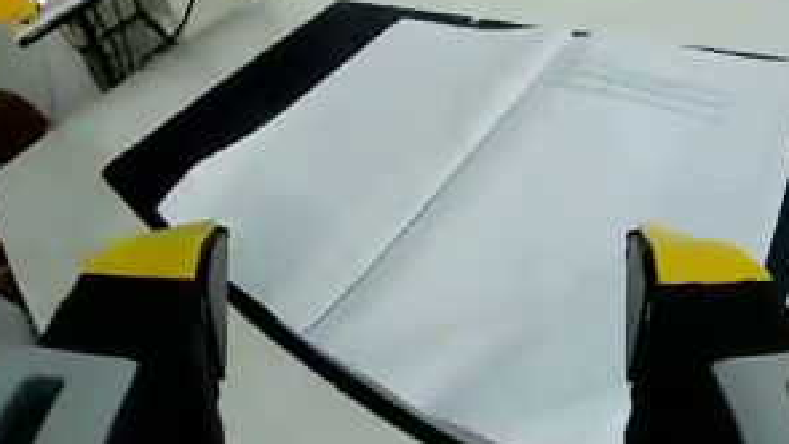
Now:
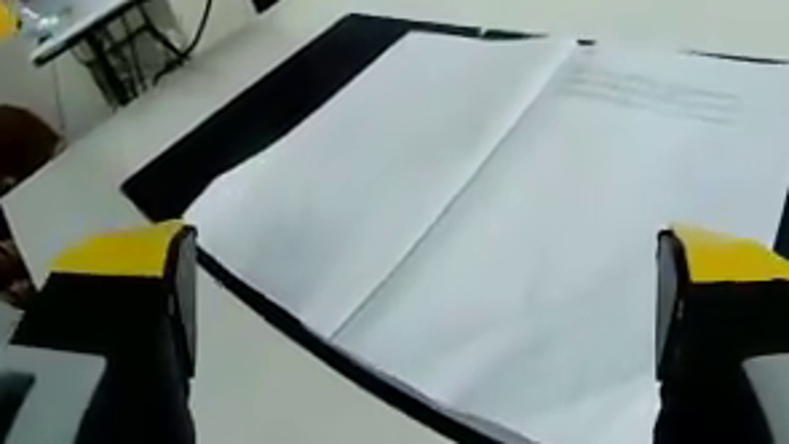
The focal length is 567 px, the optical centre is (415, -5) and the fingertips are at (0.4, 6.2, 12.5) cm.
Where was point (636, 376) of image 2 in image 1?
[614, 379]
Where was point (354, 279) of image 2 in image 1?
[333, 272]
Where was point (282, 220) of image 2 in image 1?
[266, 209]
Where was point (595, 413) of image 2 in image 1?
[580, 420]
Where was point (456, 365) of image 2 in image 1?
[434, 365]
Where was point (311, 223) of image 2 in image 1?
[295, 212]
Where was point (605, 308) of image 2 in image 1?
[590, 308]
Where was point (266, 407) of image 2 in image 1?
[244, 406]
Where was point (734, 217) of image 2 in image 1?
[724, 215]
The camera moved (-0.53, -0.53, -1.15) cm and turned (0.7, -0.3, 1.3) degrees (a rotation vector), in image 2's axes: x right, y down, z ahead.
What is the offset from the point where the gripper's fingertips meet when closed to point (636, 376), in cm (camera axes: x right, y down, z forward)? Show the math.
In image 1: (614, 379)
Lens distortion: too large to triangulate
Depth by eye ~ 18.6 cm
Right of the camera ~ 9.3 cm
Down from the camera ~ 16.1 cm
From the fingertips = (right, down, depth) - fingertips = (9.3, 16.1, 18.6) - (0.4, 6.2, 12.5) = (8.9, 9.9, 6.1) cm
Between the fingers? no
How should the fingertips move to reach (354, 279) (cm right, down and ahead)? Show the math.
In image 1: (333, 272)
Lens distortion: too large to triangulate
Depth by eye ~ 28.8 cm
Right of the camera ~ -3.4 cm
Down from the camera ~ 15.9 cm
From the fingertips = (right, down, depth) - fingertips = (-3.4, 15.9, 28.8) - (0.4, 6.2, 12.5) = (-3.8, 9.7, 16.3) cm
Between the fingers? no
